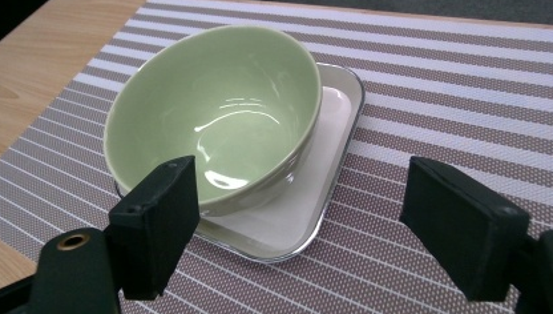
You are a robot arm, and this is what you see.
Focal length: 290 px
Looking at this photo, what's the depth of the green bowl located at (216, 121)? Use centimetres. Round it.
23 cm.
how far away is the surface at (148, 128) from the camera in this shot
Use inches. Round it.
8 in.
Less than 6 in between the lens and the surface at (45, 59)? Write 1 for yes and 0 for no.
0
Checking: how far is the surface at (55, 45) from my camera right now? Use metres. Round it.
0.35 m.
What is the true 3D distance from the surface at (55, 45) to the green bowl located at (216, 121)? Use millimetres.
272 mm.
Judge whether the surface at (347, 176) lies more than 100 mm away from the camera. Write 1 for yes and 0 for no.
1
